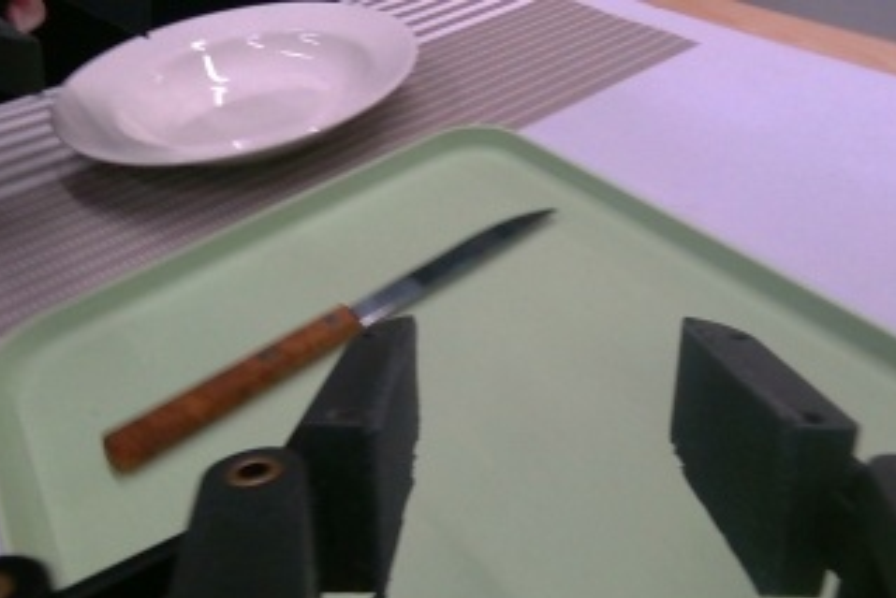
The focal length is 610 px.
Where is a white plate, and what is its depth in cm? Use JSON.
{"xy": [220, 91], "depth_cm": 40.3}
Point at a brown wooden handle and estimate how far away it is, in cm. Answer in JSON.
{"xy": [153, 430], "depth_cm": 20.9}
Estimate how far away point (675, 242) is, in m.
0.266
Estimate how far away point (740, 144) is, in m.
0.328
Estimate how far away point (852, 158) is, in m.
0.311
